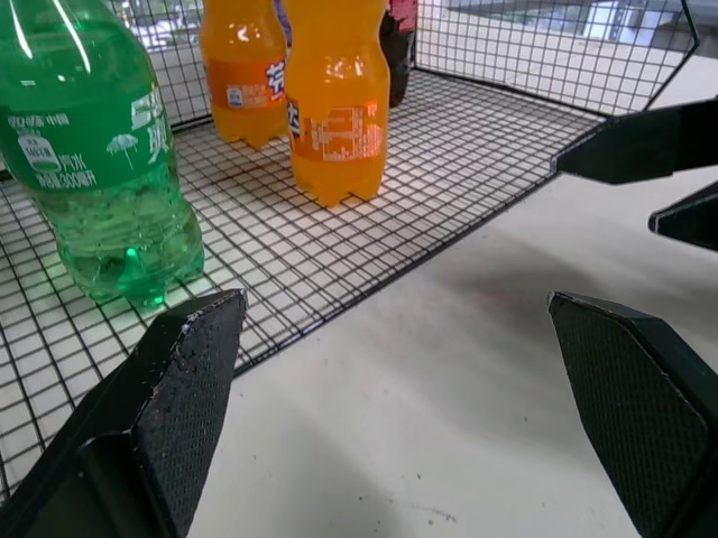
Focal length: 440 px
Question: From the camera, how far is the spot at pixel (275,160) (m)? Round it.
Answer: around 0.33 meters

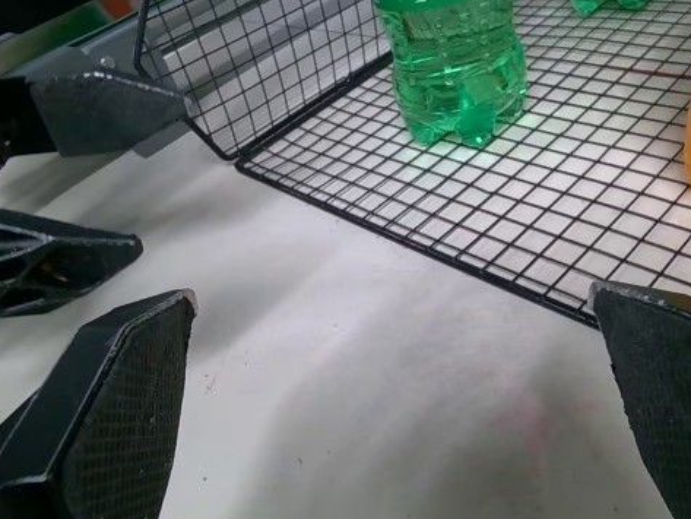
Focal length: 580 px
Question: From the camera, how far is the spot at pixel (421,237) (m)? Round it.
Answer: around 0.23 meters

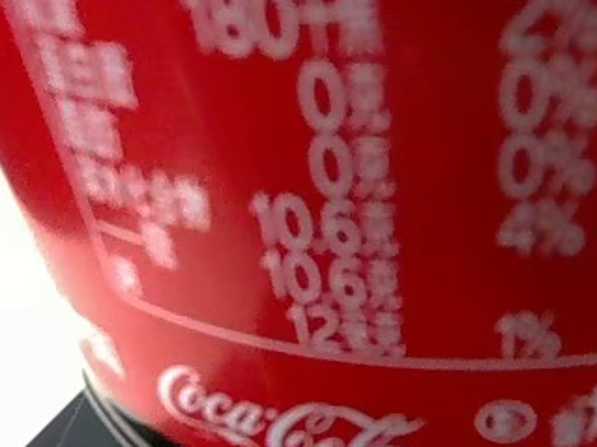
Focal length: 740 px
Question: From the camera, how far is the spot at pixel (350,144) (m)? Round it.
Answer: around 0.04 meters

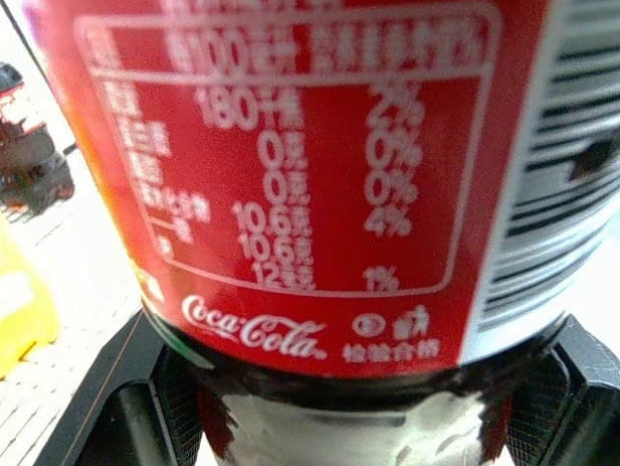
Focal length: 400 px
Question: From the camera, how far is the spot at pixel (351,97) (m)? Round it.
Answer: around 0.04 meters

